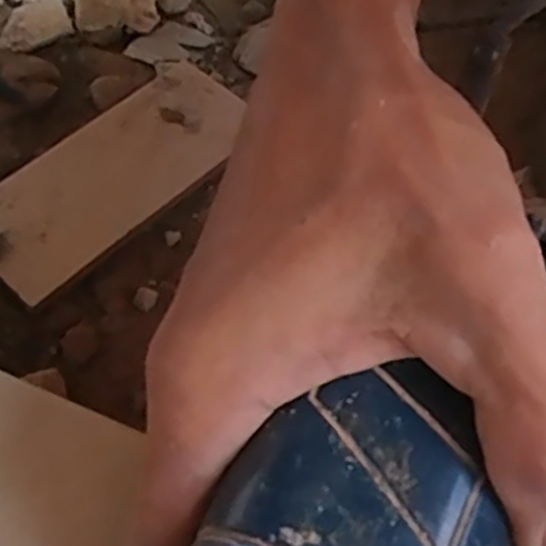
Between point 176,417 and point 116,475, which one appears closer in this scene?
point 176,417

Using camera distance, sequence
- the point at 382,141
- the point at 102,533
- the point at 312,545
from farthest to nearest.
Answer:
the point at 102,533, the point at 382,141, the point at 312,545

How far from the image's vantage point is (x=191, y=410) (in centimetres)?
15.6

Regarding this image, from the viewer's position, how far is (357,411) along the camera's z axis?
155mm

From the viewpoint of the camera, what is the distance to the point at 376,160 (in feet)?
0.527

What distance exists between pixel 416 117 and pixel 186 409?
0.263 feet

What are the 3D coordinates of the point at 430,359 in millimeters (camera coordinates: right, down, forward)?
(31, 17, 152)

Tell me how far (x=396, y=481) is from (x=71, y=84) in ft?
1.221

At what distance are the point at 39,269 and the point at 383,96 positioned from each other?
0.248 m

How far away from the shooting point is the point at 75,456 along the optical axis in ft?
0.762

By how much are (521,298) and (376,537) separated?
0.052 m

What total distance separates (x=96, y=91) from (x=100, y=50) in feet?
0.146

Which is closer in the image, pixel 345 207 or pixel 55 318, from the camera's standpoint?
pixel 345 207

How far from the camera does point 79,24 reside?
47.9cm

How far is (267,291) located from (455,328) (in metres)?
0.038

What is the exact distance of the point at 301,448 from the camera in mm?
152

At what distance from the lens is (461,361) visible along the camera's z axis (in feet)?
0.485

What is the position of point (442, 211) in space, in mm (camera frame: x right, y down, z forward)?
(34, -12, 151)

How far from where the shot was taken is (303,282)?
15.7 centimetres

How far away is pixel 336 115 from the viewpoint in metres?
0.168

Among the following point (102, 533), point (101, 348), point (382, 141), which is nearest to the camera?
point (382, 141)

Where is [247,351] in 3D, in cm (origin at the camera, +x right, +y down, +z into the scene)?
(-0.5, 1.6, 15.5)

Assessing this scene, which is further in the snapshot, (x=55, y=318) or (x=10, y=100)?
(x=10, y=100)
